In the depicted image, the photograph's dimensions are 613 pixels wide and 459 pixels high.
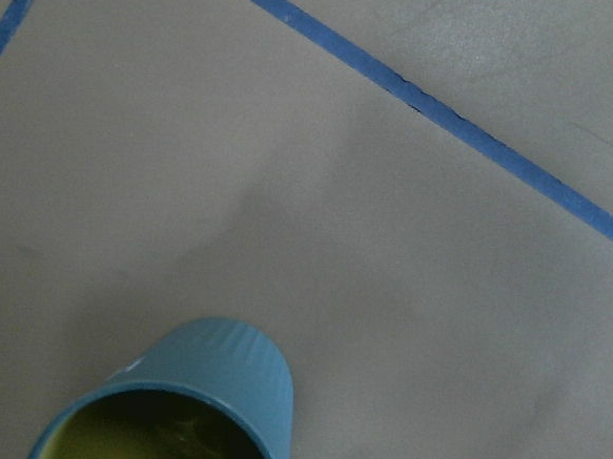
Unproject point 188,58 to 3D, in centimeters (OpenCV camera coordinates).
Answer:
(-5.8, -8.4, 23.9)

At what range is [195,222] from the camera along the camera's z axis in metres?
0.24

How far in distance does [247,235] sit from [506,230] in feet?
0.42

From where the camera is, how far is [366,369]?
0.24 m

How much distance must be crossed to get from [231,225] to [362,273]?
6.9cm

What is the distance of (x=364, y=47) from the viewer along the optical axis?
237mm

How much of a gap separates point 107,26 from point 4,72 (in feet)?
0.18

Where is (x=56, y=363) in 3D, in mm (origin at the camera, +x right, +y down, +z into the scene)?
(-126, 68, 248)

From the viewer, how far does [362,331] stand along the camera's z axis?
0.24m

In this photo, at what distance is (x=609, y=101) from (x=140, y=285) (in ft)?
0.82

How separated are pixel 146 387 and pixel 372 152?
149mm

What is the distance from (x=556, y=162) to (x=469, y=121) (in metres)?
0.05

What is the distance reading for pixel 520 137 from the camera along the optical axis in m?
0.24

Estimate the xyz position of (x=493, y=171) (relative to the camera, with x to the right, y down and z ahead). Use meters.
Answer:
(0.092, -0.029, 0.238)

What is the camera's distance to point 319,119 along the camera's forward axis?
0.24 metres

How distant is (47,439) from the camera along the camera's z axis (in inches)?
6.37

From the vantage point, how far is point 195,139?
241mm

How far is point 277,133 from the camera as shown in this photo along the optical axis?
240 mm
